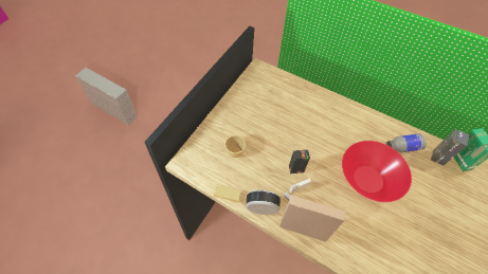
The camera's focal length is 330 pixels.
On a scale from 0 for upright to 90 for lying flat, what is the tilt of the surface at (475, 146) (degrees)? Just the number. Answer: 1
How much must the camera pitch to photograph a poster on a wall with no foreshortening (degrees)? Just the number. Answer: 59
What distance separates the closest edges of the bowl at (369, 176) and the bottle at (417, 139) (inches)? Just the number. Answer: 1.6
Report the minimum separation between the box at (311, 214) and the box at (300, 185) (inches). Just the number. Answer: 2.9
